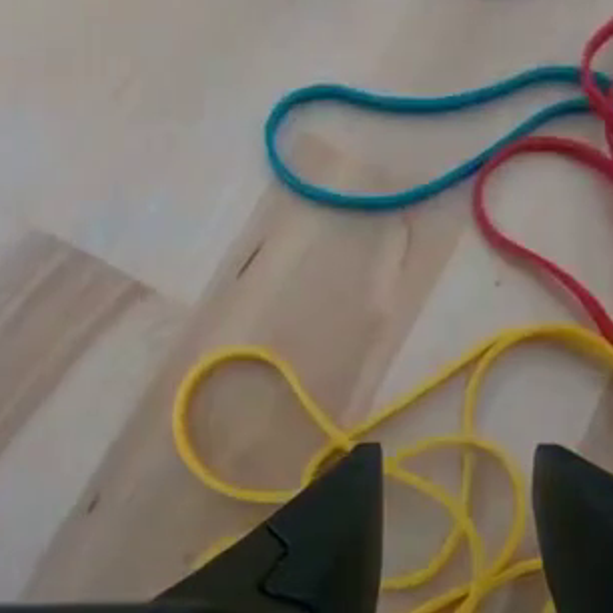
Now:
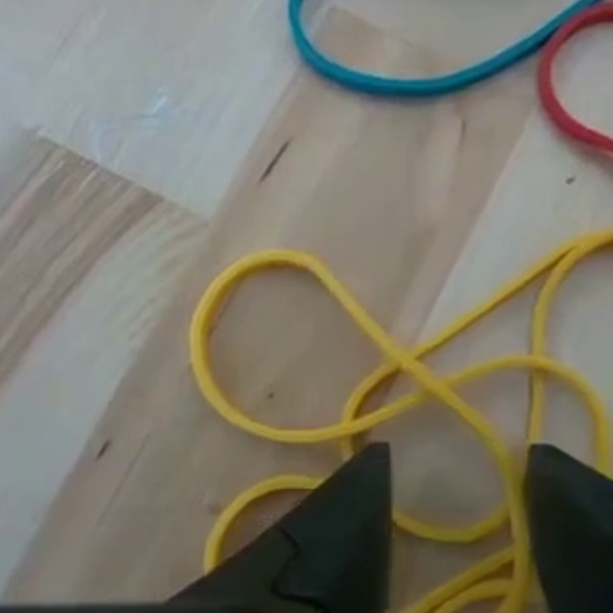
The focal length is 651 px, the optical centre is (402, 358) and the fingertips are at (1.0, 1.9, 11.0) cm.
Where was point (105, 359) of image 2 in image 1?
[97, 426]
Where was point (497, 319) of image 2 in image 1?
[434, 400]
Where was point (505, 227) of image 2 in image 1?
[442, 322]
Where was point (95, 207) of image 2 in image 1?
[95, 293]
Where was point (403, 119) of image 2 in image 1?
[358, 228]
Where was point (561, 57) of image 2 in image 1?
[492, 179]
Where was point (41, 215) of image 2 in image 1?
[47, 299]
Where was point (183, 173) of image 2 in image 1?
[171, 266]
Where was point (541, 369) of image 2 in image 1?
[471, 444]
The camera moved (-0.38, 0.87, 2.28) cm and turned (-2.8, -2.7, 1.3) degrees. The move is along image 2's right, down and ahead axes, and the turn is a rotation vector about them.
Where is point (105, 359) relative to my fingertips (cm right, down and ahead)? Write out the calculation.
Match in image 1: (97, 426)
Lens distortion: small
With the camera's turn undone = (97, 426) rotated by (2.8, 2.7, -1.3) degrees = (136, 399)
Shift in y = 399 - 359 = 40 px
Pixels from centre = 399 - 358 = 41 px
Depth = (focal length * move down - pixels from centre * move ahead) / shift = (651 * 0.87 - 41 * 2.28) / 40 = (566.37 - 93.48) / 40 = 472.89 / 40 = 11.8 cm
Right of the camera = (x - centre x) * depth / focal length = (105 - 402) * 11.8 / 651 = -5.4 cm
Down from the camera = (y - centre y) * depth / focal length = (359 - 358) * 11.8 / 651 = 0.0 cm
From the fingertips = (right, down, depth) - fingertips = (-5.4, 0.0, 11.8) - (1.0, 1.9, 11.0) = (-6.4, -1.9, 0.8) cm
Would closing now pinch that exact spot? no
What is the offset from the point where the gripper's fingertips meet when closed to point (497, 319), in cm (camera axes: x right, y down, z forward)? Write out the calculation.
Match in image 1: (434, 400)
Lens distortion: small
With the camera's turn undone = (434, 400) rotated by (2.8, 2.7, -1.3) degrees = (465, 367)
Shift in y = 367 - 319 = 48 px
Pixels from centre = 367 - 358 = 9 px
Depth = (focal length * move down - pixels from centre * move ahead) / shift = (651 * 0.87 - 9 * 2.28) / 48 = (566.37 - 20.52) / 48 = 545.85 / 48 = 11.4 cm
Right of the camera = (x - centre x) * depth / focal length = (497 - 402) * 11.4 / 651 = 1.7 cm
Down from the camera = (y - centre y) * depth / focal length = (319 - 358) * 11.4 / 651 = -0.7 cm
From the fingertips = (right, down, depth) - fingertips = (1.7, -0.7, 11.4) - (1.0, 1.9, 11.0) = (0.7, -2.6, 0.4) cm
Would closing now pinch that exact spot? no
